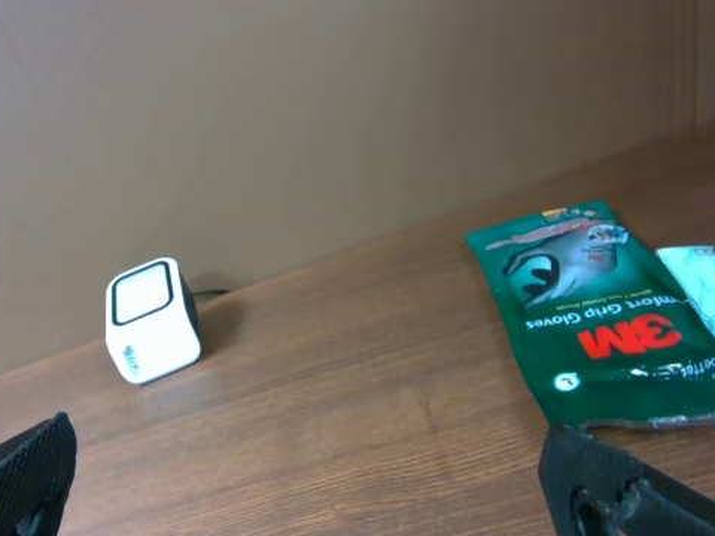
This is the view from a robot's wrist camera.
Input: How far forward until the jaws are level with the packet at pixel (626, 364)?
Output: Approximately 183 mm.
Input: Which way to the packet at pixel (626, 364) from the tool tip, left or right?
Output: Right.
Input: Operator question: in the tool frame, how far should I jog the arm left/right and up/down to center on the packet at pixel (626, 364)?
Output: 203 mm to the right, 113 mm down.
